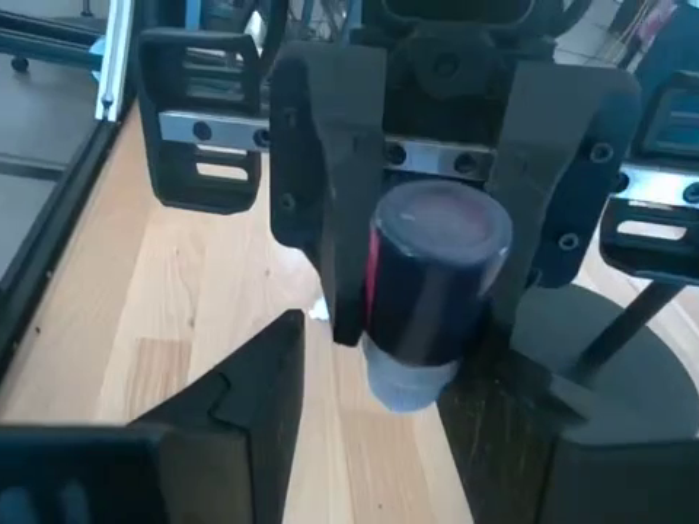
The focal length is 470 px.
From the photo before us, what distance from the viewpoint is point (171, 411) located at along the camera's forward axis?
6.2 centimetres

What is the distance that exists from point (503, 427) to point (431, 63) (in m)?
0.097

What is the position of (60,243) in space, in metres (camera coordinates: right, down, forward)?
(-0.206, -0.013, 0.326)

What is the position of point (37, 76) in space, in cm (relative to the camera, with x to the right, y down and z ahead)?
(-143.3, -85.2, 207.9)

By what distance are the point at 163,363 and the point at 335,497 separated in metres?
0.126

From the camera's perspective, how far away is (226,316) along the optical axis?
320 millimetres

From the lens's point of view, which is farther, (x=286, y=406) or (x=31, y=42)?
(x=31, y=42)

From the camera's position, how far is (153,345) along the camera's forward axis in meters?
0.287

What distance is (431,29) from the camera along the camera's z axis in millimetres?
129

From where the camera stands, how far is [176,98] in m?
0.142

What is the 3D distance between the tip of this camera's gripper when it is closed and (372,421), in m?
0.200

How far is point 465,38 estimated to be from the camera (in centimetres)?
12.8

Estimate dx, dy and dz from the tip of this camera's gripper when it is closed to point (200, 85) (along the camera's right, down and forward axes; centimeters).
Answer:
(-4.9, -7.2, 3.1)

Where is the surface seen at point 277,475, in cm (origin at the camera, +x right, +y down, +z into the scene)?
(-1.2, 3.6, 7.9)

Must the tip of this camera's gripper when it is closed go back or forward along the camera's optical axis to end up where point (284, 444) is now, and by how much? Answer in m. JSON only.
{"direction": "back", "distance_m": 0.026}

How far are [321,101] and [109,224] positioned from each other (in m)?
0.296

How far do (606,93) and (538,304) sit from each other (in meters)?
0.290

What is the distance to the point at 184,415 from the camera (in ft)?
0.200

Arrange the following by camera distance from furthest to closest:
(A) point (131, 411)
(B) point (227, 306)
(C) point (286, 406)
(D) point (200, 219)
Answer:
(D) point (200, 219), (B) point (227, 306), (A) point (131, 411), (C) point (286, 406)

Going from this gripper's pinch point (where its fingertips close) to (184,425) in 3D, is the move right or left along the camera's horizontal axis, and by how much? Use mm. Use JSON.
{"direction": "left", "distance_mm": 24}

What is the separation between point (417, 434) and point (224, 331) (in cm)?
13.9

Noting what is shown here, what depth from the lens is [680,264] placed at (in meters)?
0.147

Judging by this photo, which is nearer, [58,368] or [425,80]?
[425,80]

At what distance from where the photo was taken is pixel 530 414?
0.063 metres

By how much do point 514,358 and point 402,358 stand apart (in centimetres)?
2.0

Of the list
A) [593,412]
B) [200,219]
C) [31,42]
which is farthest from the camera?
[31,42]

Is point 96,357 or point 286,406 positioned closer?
point 286,406
